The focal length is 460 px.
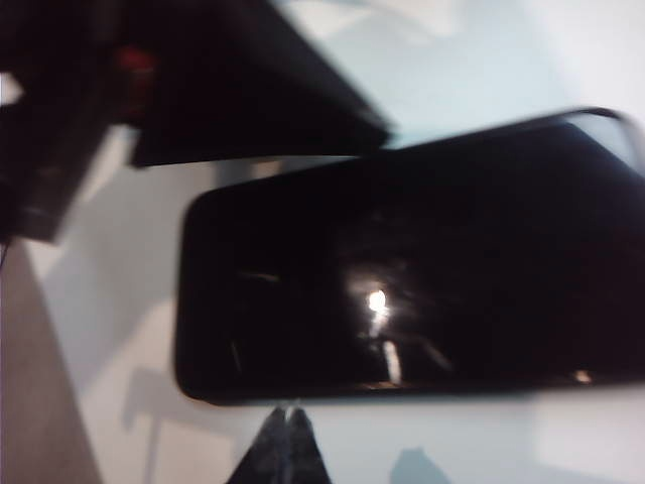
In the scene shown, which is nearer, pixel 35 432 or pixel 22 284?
pixel 35 432

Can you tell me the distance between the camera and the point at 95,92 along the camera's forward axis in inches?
4.39

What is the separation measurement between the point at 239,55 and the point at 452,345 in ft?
0.34

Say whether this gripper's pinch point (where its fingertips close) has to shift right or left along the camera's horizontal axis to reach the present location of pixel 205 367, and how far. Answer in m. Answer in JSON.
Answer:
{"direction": "left", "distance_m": 0.036}

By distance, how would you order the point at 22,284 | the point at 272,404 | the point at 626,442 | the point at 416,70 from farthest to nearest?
1. the point at 22,284
2. the point at 416,70
3. the point at 272,404
4. the point at 626,442

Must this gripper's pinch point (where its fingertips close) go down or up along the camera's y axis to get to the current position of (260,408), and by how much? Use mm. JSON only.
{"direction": "down", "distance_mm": 21}

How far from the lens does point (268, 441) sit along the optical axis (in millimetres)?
84

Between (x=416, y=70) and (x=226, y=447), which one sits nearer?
(x=226, y=447)

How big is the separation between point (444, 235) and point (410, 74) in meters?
0.07

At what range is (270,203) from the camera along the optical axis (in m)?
0.18

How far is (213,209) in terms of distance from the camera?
0.619 ft

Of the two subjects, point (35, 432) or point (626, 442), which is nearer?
point (626, 442)

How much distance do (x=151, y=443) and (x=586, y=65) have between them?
20.4 cm

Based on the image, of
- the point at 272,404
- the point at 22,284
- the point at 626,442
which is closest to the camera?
the point at 626,442

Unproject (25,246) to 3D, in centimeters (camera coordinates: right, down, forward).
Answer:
(-14.8, 0.3, 22.5)

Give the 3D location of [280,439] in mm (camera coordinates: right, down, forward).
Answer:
(-9, 36, 84)

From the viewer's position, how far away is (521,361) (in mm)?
131

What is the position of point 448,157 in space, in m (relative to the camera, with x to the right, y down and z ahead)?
(0.042, -0.028, 0.158)

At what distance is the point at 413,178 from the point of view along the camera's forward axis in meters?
0.16

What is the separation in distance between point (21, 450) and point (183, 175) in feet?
0.43

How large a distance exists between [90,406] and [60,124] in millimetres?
123

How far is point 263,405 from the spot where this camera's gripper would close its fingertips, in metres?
0.07

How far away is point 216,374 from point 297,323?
0.04 metres

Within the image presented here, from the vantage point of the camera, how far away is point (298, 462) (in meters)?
0.08

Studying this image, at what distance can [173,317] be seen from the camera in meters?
0.18

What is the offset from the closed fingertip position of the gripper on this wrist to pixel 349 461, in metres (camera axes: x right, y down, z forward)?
(0.015, 0.032, 0.048)

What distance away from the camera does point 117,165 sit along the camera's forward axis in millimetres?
219
